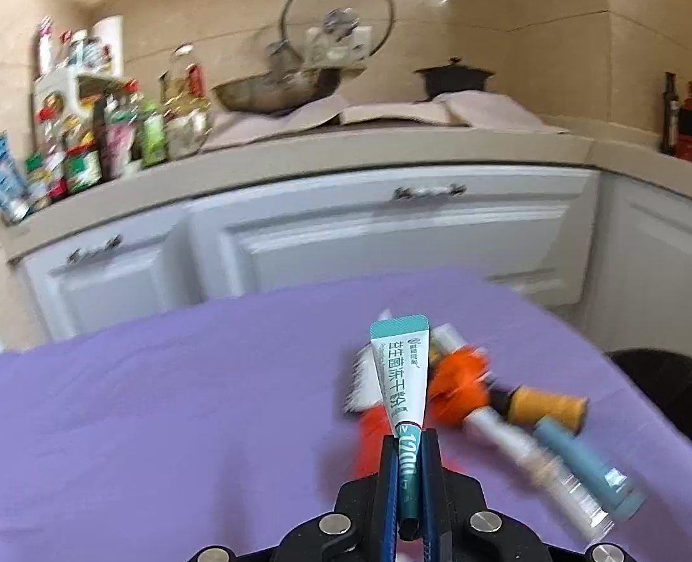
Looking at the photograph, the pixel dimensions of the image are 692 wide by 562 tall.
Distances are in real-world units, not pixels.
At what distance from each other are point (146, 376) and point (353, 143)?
0.467 metres

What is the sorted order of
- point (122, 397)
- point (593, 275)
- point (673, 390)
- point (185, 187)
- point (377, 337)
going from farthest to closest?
point (593, 275) > point (185, 187) > point (673, 390) > point (122, 397) > point (377, 337)

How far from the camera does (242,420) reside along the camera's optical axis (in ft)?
0.909

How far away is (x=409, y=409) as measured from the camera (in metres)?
0.113

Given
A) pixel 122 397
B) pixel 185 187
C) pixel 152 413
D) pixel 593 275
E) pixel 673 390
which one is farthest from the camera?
pixel 593 275

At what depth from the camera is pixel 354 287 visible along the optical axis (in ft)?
1.513

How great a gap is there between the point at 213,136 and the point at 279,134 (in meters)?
0.158

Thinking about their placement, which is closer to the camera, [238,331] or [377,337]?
[377,337]

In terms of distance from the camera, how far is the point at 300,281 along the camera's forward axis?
66.5 centimetres

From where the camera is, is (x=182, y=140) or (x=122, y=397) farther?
(x=182, y=140)

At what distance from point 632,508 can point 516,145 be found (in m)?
0.658

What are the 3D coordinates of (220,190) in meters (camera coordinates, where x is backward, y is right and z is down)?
(-0.619, -0.210, -0.154)

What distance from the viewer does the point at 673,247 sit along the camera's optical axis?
1.750ft

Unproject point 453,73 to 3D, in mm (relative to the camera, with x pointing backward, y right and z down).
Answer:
(-847, 237, -522)

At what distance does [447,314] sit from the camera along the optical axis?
38.3 cm

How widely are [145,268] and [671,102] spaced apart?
1255 millimetres

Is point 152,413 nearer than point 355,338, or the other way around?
point 152,413

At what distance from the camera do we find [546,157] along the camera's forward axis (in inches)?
26.65

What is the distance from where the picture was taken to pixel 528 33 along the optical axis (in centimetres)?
97.0

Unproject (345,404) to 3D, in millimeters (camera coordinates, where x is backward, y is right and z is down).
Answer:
(-281, -2, 91)

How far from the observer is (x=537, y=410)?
0.224 m

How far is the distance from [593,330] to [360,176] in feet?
2.111

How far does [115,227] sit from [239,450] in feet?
1.760
